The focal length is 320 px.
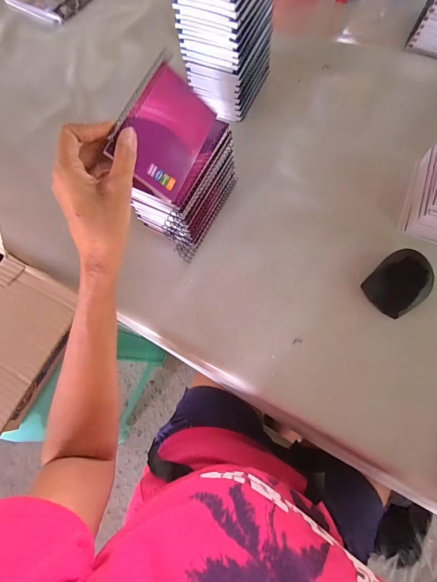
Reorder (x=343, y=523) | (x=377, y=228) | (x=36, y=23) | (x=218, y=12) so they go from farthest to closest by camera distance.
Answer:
1. (x=36, y=23)
2. (x=343, y=523)
3. (x=377, y=228)
4. (x=218, y=12)

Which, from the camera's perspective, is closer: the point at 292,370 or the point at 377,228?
the point at 292,370

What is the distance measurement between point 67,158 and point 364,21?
62.6 centimetres

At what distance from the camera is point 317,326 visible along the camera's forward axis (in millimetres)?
413

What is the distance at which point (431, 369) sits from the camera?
395mm

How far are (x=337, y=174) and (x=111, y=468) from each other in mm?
491

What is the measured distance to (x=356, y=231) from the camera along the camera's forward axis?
450 mm

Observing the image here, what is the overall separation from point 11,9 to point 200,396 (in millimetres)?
850

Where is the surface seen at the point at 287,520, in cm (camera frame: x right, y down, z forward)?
(5.4, 18.0, 26.6)

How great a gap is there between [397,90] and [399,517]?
2.847 feet

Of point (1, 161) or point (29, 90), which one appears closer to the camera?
point (1, 161)

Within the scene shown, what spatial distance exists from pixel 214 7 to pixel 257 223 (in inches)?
10.53

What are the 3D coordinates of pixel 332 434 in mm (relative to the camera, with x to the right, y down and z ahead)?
(133, 166, 389)

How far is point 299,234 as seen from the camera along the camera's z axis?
0.452 m

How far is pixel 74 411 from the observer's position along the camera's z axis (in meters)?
0.311

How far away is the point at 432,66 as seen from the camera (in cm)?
54.3

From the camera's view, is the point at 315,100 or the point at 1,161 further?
the point at 315,100

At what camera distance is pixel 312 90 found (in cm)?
53.3

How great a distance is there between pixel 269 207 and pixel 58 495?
0.406 m

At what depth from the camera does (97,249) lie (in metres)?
0.277

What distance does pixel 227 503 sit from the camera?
253 millimetres

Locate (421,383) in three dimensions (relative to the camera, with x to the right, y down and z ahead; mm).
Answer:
(239, 107, 392)

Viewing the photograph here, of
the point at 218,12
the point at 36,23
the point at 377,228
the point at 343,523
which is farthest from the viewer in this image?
the point at 36,23
